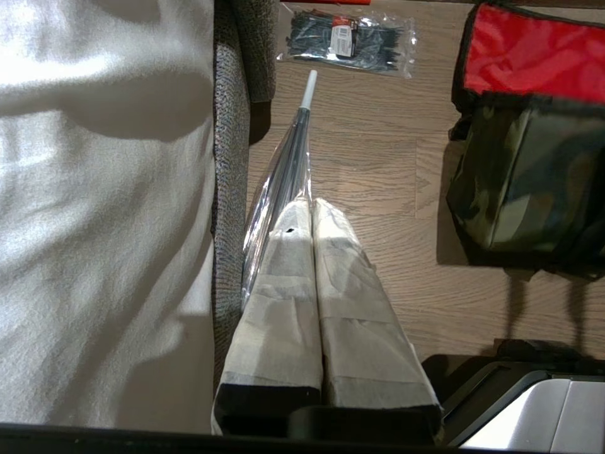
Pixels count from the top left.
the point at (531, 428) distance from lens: 0.364 metres
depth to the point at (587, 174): 0.449 metres
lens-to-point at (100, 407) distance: 0.129 metres
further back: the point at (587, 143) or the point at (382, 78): the point at (382, 78)
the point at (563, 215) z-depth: 0.461 metres
